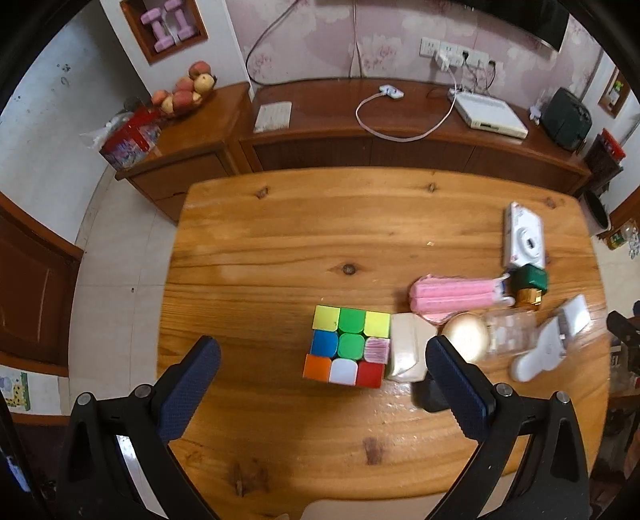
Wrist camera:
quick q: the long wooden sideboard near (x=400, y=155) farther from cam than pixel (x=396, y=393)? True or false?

true

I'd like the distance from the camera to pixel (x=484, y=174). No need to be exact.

840 millimetres

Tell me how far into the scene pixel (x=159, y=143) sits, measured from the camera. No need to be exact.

626 millimetres

